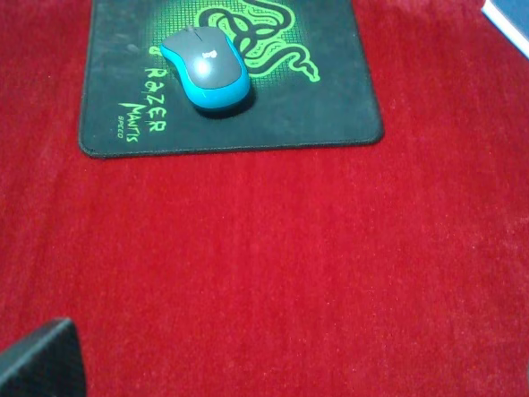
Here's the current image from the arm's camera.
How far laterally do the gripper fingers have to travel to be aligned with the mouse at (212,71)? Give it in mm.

The side-to-side move that centers the gripper on the mouse at (212,71) is 60 millimetres left.

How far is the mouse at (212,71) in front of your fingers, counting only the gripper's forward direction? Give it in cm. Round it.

The gripper's remaining advance to be level with the mouse at (212,71) is 34 centimetres.

